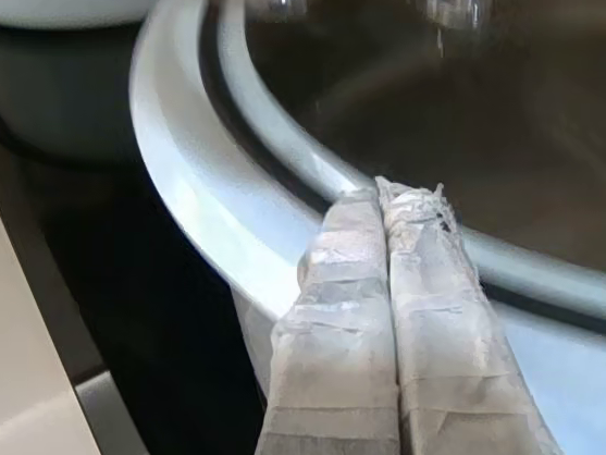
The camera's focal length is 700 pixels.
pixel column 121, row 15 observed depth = 49.6 cm
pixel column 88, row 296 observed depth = 30.4 cm
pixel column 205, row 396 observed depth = 25.8 cm
